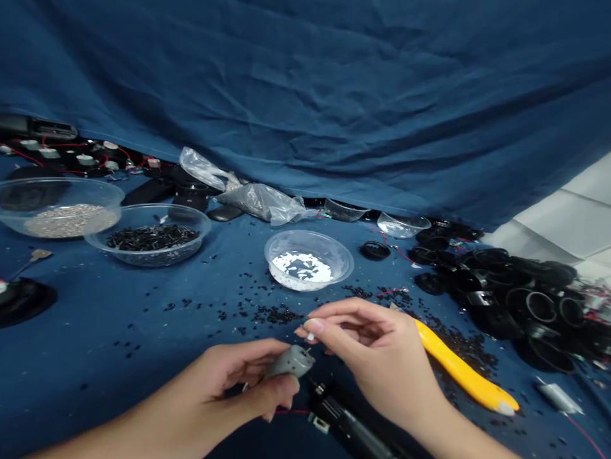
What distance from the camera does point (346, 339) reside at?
15.3 centimetres

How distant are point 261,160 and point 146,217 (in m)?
0.29

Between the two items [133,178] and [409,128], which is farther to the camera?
[133,178]

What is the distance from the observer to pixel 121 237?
0.28 meters

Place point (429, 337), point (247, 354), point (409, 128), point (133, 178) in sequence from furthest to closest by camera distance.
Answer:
1. point (133, 178)
2. point (409, 128)
3. point (429, 337)
4. point (247, 354)

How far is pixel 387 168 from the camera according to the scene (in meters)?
0.49

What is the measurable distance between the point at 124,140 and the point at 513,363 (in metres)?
0.90

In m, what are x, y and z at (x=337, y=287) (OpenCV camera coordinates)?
(0.054, 0.128, 0.334)

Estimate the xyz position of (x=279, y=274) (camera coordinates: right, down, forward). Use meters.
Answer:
(-0.040, 0.094, 0.319)

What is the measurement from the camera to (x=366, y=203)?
0.53 meters

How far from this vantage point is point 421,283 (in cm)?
39.0

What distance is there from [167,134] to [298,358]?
0.60 meters

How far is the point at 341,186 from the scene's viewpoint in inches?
20.49

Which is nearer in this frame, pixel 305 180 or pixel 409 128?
pixel 409 128

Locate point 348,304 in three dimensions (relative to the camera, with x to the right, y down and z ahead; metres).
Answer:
(0.036, 0.083, 0.170)

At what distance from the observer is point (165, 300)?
0.25 m

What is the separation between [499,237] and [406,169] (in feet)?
1.45

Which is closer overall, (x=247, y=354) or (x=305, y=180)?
(x=247, y=354)

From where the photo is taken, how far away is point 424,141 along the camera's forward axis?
42.6 centimetres

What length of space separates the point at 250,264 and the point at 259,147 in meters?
0.35

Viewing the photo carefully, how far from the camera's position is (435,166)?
1.541ft

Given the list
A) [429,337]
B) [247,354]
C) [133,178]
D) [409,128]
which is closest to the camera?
[247,354]

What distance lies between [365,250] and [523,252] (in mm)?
466
